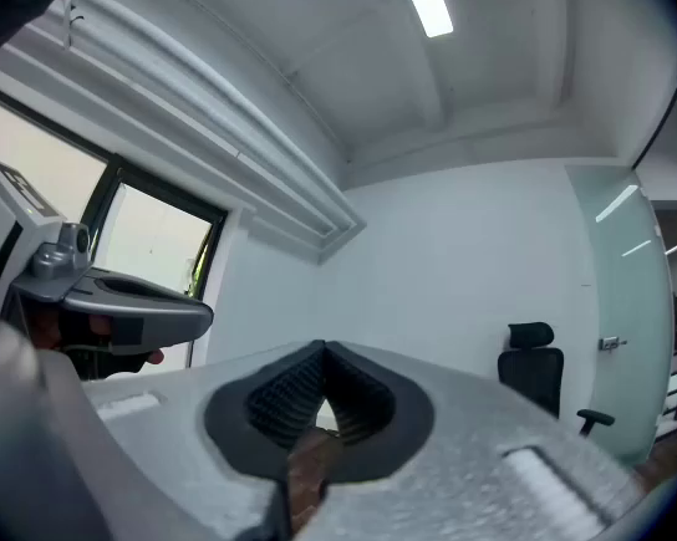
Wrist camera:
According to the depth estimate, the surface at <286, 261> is 1.7 metres from the camera.
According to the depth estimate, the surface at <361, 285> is 1.8 metres from the camera.
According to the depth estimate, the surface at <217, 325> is 1.1 metres from the camera.
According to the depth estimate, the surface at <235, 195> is 1.2 metres from the camera.
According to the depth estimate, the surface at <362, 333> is 1.7 metres from the camera.
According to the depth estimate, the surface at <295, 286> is 1.8 metres from the camera.
